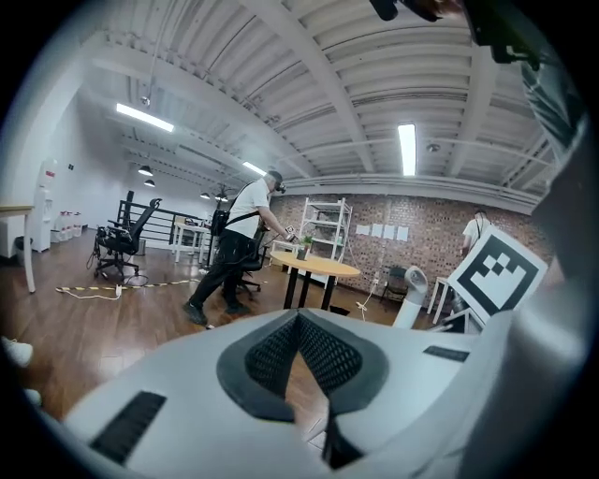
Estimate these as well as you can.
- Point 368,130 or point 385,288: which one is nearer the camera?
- Point 368,130
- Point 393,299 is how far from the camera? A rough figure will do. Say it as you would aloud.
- Two hundred ninety-seven centimetres
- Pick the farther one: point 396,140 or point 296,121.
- Point 296,121
